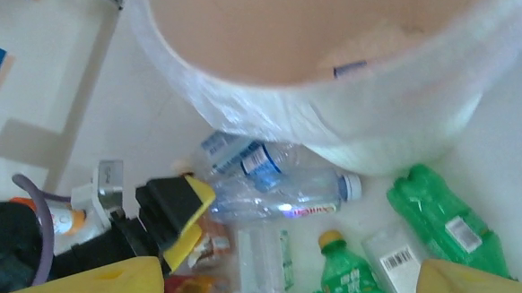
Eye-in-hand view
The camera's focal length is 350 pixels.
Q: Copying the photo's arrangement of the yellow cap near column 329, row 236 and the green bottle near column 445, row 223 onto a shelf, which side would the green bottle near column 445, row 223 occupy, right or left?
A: right
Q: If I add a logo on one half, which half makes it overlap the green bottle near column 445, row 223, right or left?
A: right
